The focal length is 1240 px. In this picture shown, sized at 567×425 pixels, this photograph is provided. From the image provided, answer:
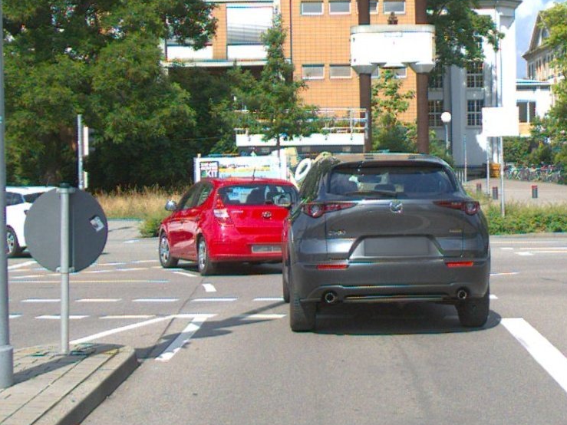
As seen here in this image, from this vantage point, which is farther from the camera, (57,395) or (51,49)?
(51,49)

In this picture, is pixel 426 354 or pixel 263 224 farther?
pixel 263 224

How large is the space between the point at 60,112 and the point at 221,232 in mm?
28284

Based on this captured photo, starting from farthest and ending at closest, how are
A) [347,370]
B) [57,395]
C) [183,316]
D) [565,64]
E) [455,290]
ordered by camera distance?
[565,64] > [183,316] > [455,290] > [347,370] > [57,395]

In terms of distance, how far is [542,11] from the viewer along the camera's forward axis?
7102 centimetres

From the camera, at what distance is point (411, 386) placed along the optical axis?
27.4ft

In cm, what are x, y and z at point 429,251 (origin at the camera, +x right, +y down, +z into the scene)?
(122, 31, 1031)

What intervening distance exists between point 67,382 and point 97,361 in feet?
2.67

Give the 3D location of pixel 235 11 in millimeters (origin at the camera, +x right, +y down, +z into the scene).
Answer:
(-2814, -11350, 73236)

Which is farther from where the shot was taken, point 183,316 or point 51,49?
point 51,49

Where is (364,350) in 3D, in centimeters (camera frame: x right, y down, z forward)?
(64, 104, 992)

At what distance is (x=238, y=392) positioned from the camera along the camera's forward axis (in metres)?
8.28

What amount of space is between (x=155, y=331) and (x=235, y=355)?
1790 mm

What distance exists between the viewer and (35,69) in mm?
45294

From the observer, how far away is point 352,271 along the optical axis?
34.0ft

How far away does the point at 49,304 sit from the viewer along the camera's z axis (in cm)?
1447

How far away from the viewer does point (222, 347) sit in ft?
33.4

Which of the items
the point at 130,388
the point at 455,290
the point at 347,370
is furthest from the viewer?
the point at 455,290

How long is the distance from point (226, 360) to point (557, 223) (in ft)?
80.9

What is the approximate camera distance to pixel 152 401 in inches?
313

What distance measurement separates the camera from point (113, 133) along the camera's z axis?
154 feet

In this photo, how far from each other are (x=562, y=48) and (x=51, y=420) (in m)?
67.7

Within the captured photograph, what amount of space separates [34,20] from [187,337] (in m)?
41.0
